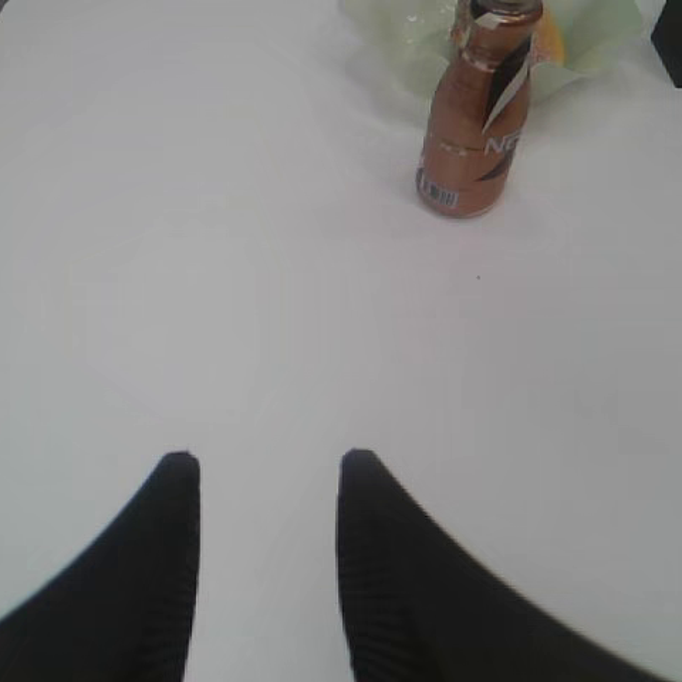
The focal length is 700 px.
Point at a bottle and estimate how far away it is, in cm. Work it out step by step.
Pixel: (479, 107)
Edge pixels: (436, 95), (526, 114)
Apparent size = sqrt((526 - 436)^2 + (114 - 95)^2) = 92 px
True size ≈ 5.4 cm
Depth = focal length * true size / apparent size = 700 * 5.4 / 92 = 41.1 cm
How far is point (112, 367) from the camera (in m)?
0.423
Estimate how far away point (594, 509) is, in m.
0.359
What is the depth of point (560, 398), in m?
0.397
